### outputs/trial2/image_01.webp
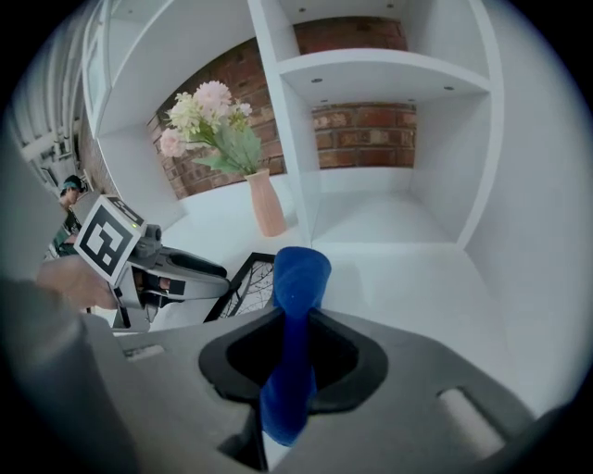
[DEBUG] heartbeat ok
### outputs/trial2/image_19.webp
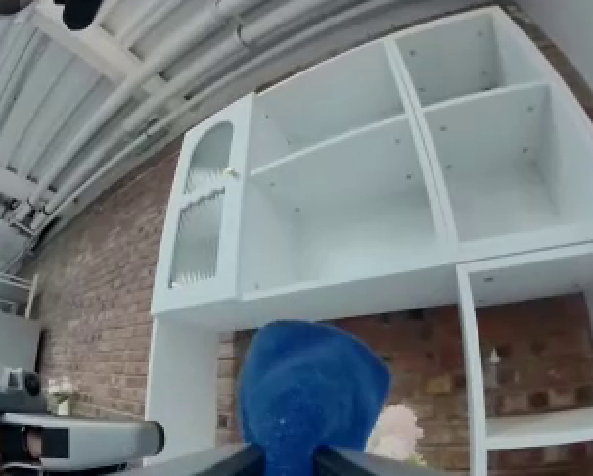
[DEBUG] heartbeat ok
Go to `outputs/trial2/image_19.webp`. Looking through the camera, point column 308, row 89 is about 0.86 m away.
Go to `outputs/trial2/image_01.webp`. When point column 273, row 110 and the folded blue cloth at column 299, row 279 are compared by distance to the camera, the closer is the folded blue cloth at column 299, row 279.
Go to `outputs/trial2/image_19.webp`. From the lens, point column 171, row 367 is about 0.70 m away.
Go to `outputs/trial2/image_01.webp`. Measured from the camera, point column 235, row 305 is 0.17 m away.
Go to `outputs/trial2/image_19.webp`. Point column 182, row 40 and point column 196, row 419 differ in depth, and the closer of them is point column 196, row 419.
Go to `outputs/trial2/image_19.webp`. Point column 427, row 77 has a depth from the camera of 0.79 m.
